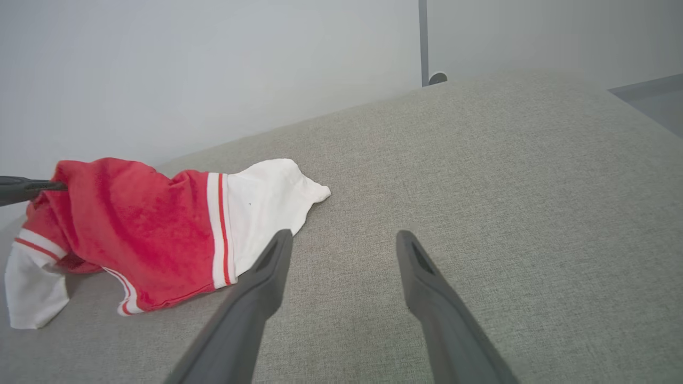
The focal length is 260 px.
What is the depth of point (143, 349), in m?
0.21
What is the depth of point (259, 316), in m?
0.08
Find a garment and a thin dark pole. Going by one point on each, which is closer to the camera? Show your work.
Garment: at (150, 224), depth ≈ 23.5 cm
Thin dark pole: at (422, 42), depth ≈ 54.6 cm
Depths: 23.5 < 54.6
Closer: garment
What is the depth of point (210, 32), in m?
0.47
